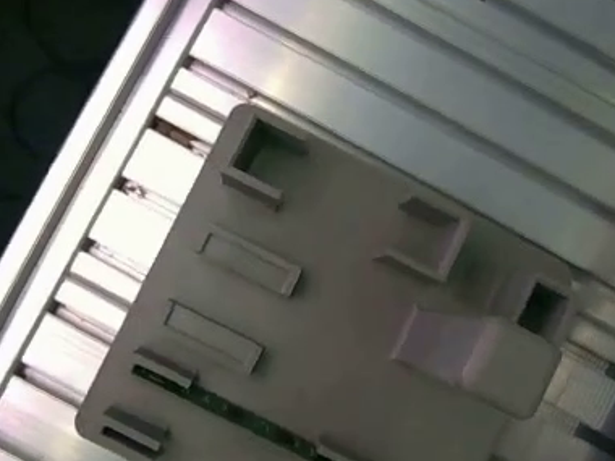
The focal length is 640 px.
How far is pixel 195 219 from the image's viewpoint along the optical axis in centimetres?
35.4

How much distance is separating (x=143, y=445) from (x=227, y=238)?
0.118 metres

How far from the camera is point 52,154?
1177 millimetres

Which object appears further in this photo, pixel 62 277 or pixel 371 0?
pixel 371 0

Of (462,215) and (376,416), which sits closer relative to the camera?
(462,215)

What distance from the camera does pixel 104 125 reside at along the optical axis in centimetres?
36.5

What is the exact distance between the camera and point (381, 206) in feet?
1.191

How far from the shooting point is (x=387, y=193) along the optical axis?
1.194 ft

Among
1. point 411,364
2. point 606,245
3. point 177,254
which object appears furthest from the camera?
point 606,245

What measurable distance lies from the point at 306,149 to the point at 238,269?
0.245ft

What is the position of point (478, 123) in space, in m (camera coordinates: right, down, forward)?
(0.099, -0.062, 0.379)

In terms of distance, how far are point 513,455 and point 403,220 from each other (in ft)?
0.491

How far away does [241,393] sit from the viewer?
349 millimetres

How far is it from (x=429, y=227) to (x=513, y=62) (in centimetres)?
11.3

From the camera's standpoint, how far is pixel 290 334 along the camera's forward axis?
13.89 inches

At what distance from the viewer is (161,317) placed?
33.8 cm

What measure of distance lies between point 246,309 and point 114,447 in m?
0.100

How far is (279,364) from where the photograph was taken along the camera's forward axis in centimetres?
35.1

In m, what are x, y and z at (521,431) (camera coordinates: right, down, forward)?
(0.123, 0.116, 0.367)

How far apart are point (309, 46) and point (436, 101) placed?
0.080 m

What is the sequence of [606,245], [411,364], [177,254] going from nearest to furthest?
[411,364] → [177,254] → [606,245]

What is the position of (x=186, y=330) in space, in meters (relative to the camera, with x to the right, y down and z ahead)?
(-0.065, 0.054, 0.340)

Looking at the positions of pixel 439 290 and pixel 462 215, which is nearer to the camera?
pixel 462 215
